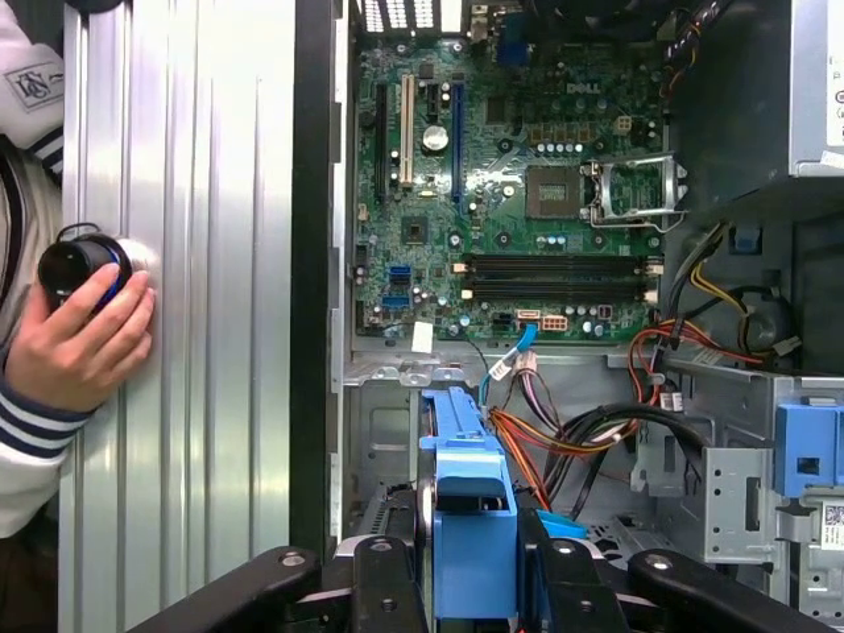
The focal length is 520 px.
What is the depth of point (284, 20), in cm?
44.2
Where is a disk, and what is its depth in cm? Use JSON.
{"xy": [474, 526], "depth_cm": 13.1}
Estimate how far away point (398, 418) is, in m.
0.436
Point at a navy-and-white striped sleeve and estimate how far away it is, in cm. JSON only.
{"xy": [28, 437], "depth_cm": 41.5}
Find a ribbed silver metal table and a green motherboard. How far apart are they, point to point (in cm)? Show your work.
Ribbed silver metal table: pixel (198, 263), depth: about 44.7 cm
Green motherboard: pixel (528, 198), depth: about 41.2 cm
Gap across the image: about 28.0 cm
Depth gap = 44.7 - 41.2 = 3.5 cm
Distance = sqrt(gap across the image^2 + depth gap^2) = sqrt(28.0^2 + 3.5^2) = 28.2 cm
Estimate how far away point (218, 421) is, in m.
0.444
